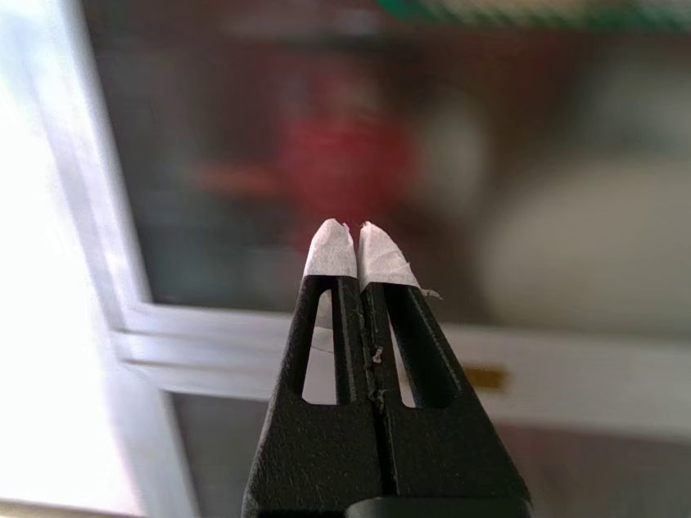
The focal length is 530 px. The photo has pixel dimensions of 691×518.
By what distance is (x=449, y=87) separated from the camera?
0.358 meters

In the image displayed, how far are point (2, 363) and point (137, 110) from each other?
2.284 ft

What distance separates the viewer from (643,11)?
325mm

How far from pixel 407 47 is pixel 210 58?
13.3 cm

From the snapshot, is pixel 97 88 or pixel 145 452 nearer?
pixel 97 88

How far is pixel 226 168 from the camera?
1.312ft

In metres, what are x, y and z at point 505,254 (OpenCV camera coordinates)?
(0.125, -0.004, 0.423)

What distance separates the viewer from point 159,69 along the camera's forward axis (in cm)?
36.4

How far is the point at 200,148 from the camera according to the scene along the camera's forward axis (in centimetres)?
39.4

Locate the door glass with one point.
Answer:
[242,170]

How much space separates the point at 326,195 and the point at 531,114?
0.505 feet

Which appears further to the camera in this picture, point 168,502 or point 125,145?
point 168,502

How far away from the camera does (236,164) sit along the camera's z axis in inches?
15.67

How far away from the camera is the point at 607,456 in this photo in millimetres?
511

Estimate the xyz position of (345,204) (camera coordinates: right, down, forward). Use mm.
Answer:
(0, -41, 407)

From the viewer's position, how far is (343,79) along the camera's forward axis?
1.184 ft

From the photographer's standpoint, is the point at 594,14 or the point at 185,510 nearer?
the point at 594,14

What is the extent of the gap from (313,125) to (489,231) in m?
0.156
